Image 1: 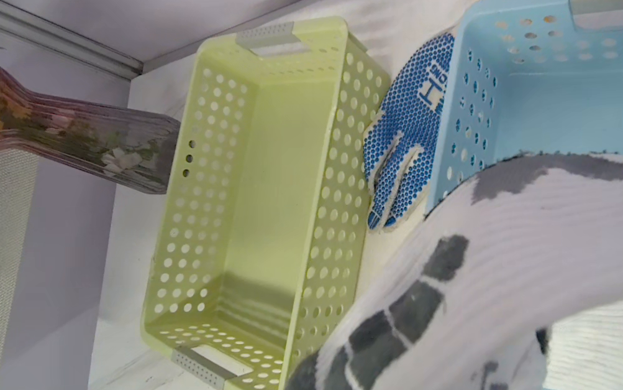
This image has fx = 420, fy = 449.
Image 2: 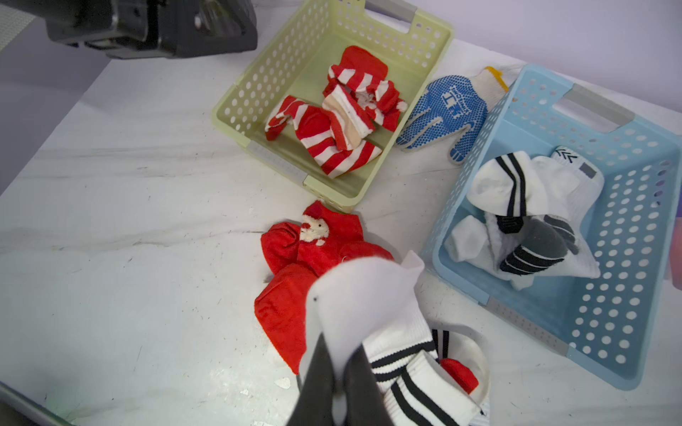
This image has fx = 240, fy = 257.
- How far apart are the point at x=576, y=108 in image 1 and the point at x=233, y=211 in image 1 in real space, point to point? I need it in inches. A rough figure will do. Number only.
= 15
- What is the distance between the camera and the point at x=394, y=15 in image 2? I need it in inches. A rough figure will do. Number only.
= 14
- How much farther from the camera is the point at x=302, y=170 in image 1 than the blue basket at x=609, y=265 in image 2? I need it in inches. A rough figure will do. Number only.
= 6
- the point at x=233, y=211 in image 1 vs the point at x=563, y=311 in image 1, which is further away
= point at x=233, y=211 in image 1
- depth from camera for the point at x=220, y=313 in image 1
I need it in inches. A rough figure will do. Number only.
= 20
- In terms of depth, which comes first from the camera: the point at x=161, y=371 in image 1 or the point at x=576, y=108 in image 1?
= point at x=576, y=108 in image 1
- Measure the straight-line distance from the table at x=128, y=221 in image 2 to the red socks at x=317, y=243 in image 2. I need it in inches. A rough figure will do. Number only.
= 11
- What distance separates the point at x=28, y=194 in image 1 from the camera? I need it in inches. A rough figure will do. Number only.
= 22
